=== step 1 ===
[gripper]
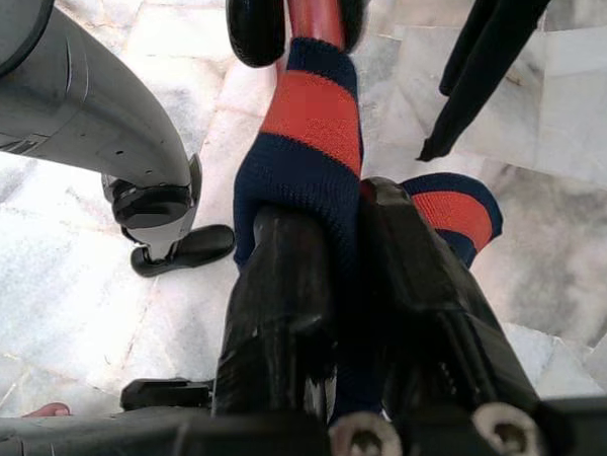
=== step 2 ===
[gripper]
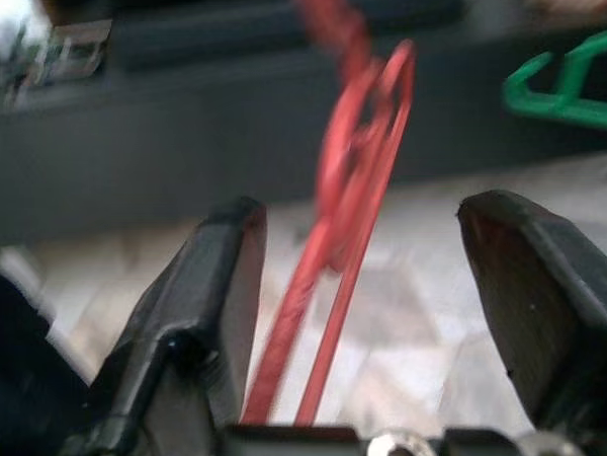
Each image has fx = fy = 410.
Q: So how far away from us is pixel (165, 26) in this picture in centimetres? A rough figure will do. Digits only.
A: 83
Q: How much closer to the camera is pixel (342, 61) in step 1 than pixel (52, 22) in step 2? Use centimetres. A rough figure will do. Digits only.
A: 91
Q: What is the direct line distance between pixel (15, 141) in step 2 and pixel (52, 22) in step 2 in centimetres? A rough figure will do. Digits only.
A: 36
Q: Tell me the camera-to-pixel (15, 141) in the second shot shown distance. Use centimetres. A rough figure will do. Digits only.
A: 83
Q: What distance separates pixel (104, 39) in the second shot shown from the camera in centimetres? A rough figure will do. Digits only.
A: 94
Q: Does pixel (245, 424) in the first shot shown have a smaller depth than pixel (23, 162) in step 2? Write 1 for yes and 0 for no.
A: 1
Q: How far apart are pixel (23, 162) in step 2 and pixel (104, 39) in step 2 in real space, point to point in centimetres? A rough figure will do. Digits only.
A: 34
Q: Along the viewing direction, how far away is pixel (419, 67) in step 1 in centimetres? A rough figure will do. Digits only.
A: 82
